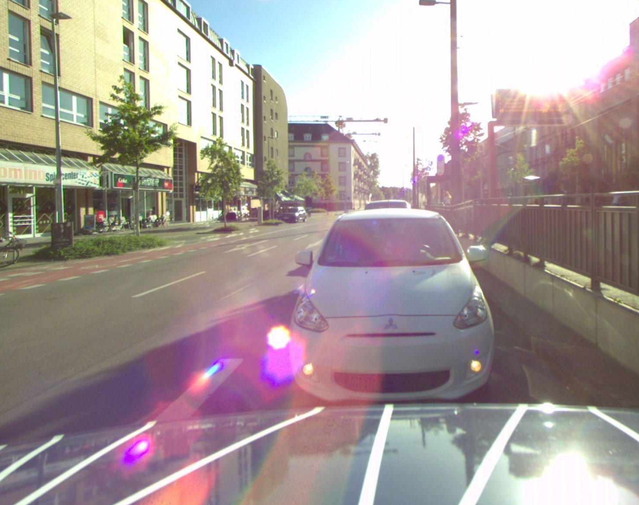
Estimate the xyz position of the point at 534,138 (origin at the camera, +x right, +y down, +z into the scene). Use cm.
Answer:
(4067, -2121, 6651)

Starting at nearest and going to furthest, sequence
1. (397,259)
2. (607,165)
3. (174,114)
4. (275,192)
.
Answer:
1. (397,259)
2. (174,114)
3. (275,192)
4. (607,165)

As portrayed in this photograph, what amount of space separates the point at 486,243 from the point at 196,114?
34.2 m

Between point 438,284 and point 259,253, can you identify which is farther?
point 259,253

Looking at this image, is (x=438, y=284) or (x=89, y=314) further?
(x=89, y=314)

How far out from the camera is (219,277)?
10560 mm

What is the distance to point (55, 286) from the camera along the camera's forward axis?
35.5ft

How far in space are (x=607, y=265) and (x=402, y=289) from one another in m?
1.94

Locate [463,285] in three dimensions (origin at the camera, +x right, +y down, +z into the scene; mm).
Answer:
(1336, 303, 3481)

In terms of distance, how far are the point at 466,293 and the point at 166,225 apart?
33813 mm

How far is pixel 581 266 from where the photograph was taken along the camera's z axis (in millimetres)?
3761

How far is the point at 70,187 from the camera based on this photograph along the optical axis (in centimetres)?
2332

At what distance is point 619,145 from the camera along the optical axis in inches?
1734

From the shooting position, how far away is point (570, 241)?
399 centimetres

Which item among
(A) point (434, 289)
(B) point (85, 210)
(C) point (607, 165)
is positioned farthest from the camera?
(C) point (607, 165)

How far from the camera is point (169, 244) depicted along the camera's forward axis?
20973 millimetres

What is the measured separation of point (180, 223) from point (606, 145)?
50551mm

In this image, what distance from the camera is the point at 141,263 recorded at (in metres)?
14.3

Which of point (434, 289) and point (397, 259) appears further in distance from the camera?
point (397, 259)

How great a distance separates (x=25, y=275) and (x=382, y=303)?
13125 mm

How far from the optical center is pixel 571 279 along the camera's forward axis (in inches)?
158

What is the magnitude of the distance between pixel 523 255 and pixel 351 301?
356cm

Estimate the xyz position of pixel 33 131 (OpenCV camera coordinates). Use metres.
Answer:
(-13.52, -6.07, 21.59)
